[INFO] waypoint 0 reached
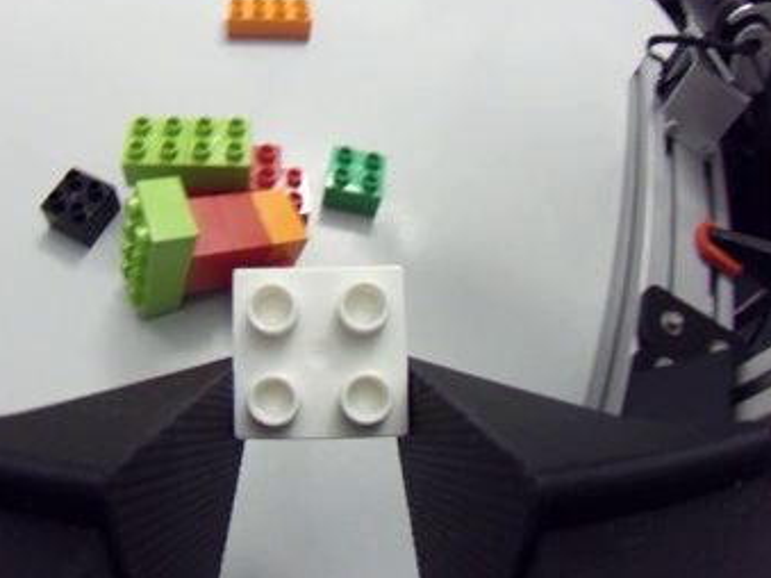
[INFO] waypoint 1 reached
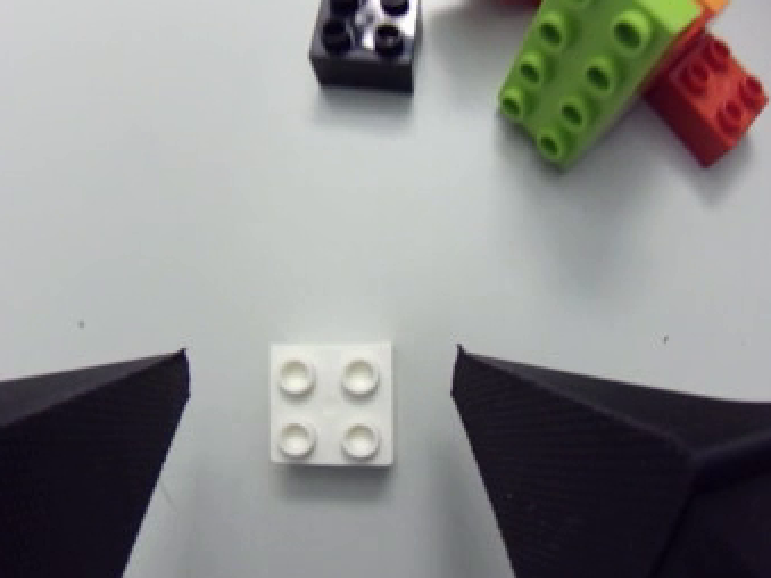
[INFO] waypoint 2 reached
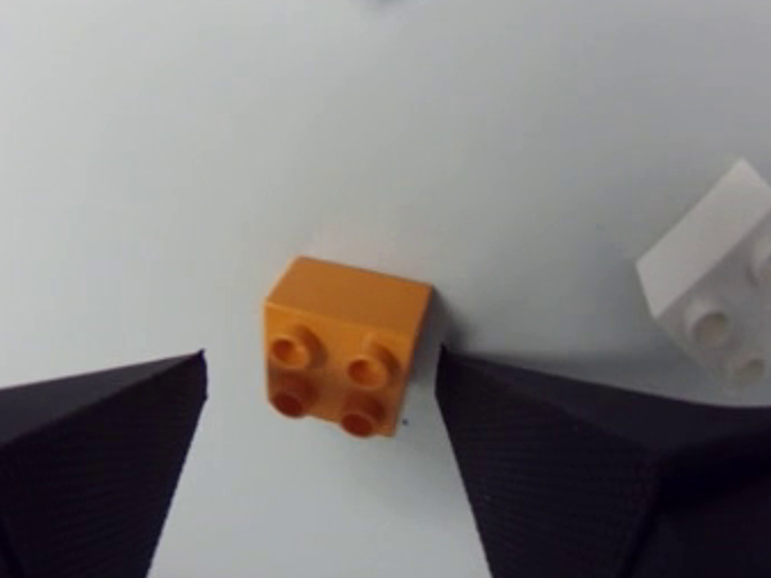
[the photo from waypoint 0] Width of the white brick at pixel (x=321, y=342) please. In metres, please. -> ~0.033 metres
